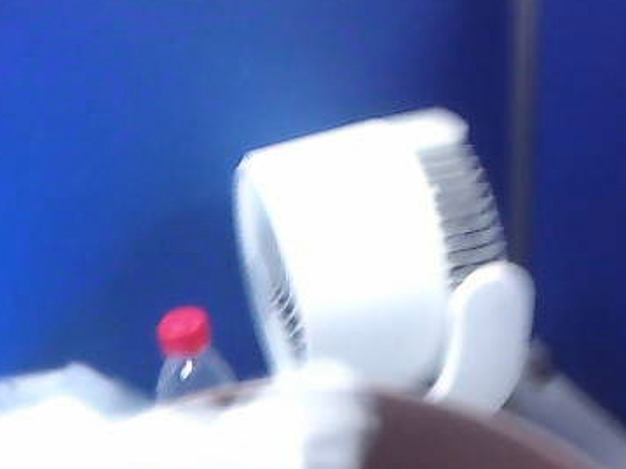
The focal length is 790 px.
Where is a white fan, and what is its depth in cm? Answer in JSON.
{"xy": [374, 250], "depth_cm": 50.9}
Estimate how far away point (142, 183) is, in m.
0.667
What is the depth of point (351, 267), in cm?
50.8
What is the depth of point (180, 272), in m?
0.716
